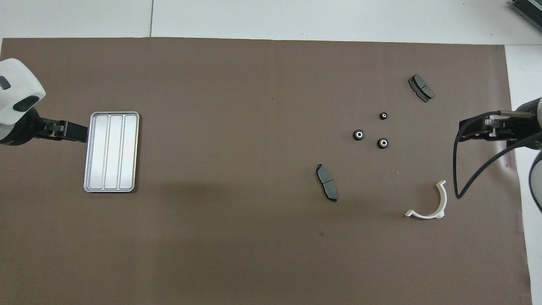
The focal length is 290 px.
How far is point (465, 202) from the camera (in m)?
0.861
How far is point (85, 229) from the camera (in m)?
0.833
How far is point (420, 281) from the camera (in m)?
0.833
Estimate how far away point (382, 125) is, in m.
0.893
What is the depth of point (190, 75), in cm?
91.2
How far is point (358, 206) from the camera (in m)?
0.860
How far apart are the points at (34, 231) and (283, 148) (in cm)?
75.8
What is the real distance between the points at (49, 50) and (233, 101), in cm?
61.4
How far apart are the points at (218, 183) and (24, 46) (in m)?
0.767
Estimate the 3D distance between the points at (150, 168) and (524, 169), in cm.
112.9
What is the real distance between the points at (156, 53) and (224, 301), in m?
0.781
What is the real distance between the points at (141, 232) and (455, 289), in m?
0.915
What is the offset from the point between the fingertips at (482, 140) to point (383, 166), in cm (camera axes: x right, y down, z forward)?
-6.3, 6.5, 32.5
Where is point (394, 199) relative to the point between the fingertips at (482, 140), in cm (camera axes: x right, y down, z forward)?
-3.8, 16.4, 30.8
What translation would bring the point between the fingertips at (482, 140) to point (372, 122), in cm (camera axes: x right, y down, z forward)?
-9.2, -6.8, 34.2
